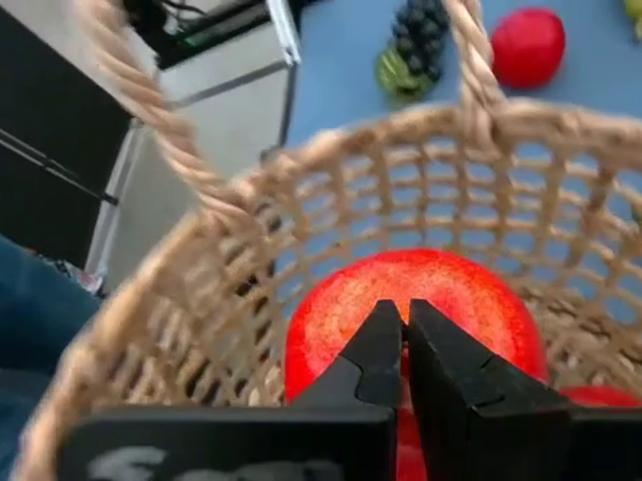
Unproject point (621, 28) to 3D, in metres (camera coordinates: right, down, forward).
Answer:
(0.268, -0.190, 0.363)

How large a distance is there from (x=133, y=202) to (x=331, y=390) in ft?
7.553

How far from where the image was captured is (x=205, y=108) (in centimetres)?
220.0

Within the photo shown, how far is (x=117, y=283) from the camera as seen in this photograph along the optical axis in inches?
77.20

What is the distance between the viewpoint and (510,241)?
27.5 cm

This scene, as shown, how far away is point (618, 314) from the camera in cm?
25.3

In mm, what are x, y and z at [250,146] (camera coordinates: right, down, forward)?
(-298, -406, 1899)

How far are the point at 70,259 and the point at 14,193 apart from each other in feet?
1.128

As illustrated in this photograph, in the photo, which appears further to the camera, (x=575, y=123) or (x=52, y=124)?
(x=52, y=124)

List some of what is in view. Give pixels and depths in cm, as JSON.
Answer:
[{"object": "apple", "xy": [383, 283], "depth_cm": 12.0}]

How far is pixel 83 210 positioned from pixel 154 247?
1.457ft

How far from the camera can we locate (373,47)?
1.684 feet

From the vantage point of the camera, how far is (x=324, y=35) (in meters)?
0.571

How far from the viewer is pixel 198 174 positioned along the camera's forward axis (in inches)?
6.22

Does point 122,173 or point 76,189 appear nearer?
point 76,189

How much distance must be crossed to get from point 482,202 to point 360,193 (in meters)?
0.069

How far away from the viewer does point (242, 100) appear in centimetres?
206.6

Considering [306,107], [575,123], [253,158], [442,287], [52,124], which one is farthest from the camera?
[52,124]
